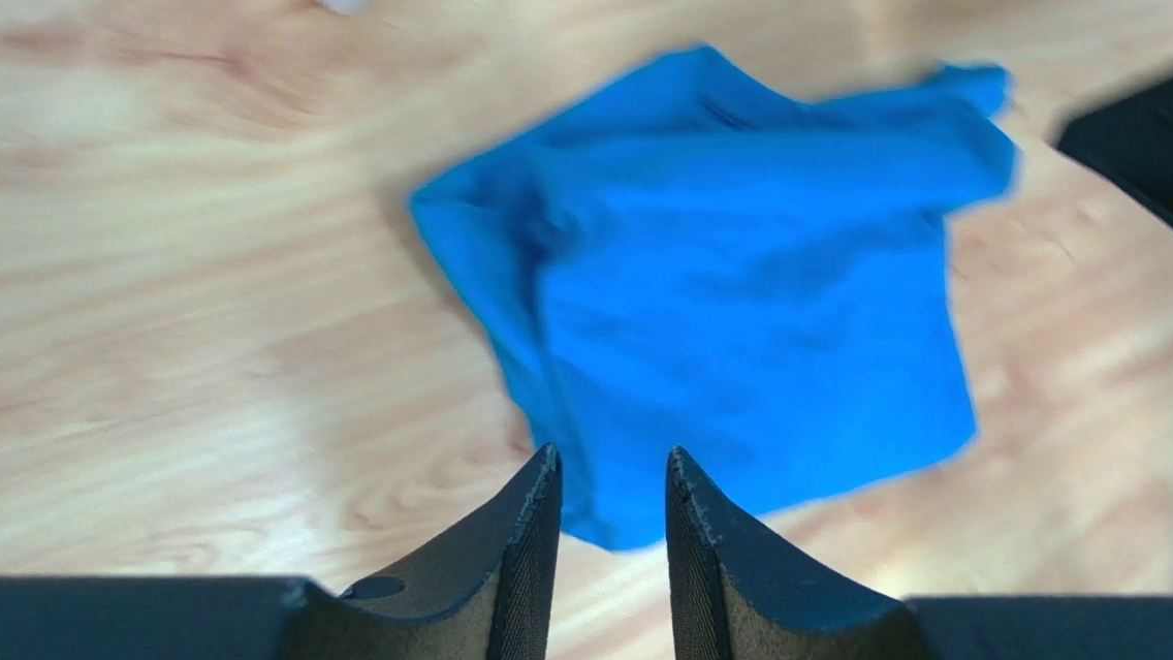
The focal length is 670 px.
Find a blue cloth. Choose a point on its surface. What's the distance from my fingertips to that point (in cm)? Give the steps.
Where the fingertips would meet: pixel (612, 464), depth ~ 14.9 cm
Blue cloth: pixel (686, 244), depth ~ 28.1 cm
Forward = object depth - fingertip depth = 28.1 - 14.9 = 13.2 cm
Right of the fingertips ~ 3.0 cm
Down from the fingertips ~ -7.5 cm
Total distance = sqrt(forward**2 + right**2 + down**2) = sqrt(13.2**2 + 3.0**2 + (-7.5)**2) = 15.5 cm
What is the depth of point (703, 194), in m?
0.265
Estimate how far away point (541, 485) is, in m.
0.118
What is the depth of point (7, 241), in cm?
22.7
